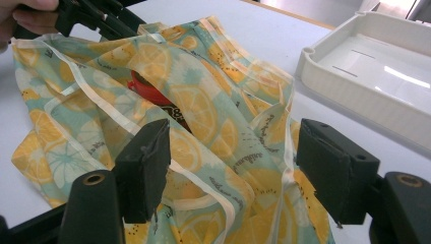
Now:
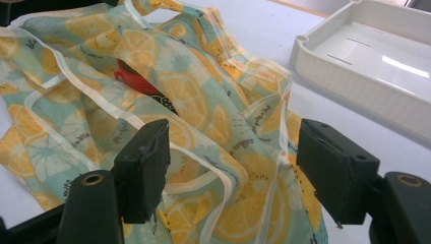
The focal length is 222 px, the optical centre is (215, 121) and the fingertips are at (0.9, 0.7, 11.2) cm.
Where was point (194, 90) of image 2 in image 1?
[204, 103]
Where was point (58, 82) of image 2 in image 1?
[76, 90]
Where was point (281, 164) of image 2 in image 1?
[286, 182]
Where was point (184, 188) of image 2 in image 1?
[196, 205]
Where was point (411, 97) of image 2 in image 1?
[416, 110]
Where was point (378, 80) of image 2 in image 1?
[382, 92]
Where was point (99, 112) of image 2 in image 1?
[110, 121]
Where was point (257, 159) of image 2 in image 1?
[265, 173]
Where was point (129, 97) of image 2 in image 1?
[140, 108]
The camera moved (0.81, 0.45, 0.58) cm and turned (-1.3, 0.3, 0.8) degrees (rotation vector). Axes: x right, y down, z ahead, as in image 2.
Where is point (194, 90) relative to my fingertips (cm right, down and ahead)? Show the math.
In image 1: (204, 103)
Lens distortion: small
Without the rotation = (204, 103) rotated by (1.3, -0.3, -0.8) degrees = (203, 98)
Parallax in x = 203 - 194 = 9 px, too small to triangulate
Estimated depth ~ 15.6 cm
Right of the camera = (x - centre x) * depth / focal length = (194 - 215) * 15.6 / 222 = -1.5 cm
Down from the camera = (y - centre y) * depth / focal length = (90 - 121) * 15.6 / 222 = -2.2 cm
From the fingertips = (right, down, depth) - fingertips = (-1.5, -2.2, 15.6) - (0.9, 0.7, 11.2) = (-2.4, -2.9, 4.4) cm
Would the fingertips close on that exact spot? no
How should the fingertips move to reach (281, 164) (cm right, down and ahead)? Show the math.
In image 1: (286, 182)
Lens distortion: too large to triangulate
Estimated depth ~ 11.4 cm
Right of the camera = (x - centre x) * depth / focal length = (281 - 215) * 11.4 / 222 = 3.4 cm
Down from the camera = (y - centre y) * depth / focal length = (164 - 121) * 11.4 / 222 = 2.2 cm
From the fingertips = (right, down, depth) - fingertips = (3.4, 2.2, 11.4) - (0.9, 0.7, 11.2) = (2.5, 1.5, 0.2) cm
Would the fingertips close on that exact spot? maybe
